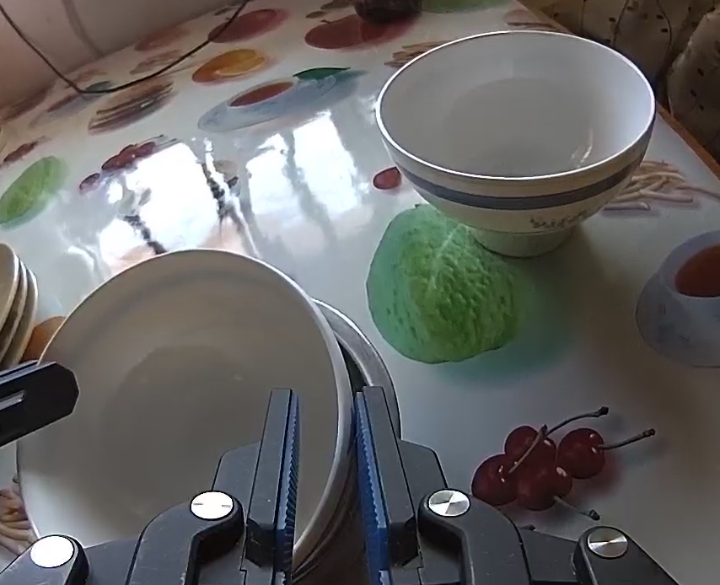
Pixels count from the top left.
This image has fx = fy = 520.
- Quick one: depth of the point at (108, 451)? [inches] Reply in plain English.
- The distance from the camera to the point at (108, 451) is 6 inches.
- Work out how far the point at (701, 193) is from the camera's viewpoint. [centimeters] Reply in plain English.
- Relative to the camera, the point at (701, 193) sits at a depth of 22 centimeters.
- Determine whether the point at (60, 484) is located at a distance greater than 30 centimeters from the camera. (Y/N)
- N
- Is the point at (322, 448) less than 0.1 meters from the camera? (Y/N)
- N
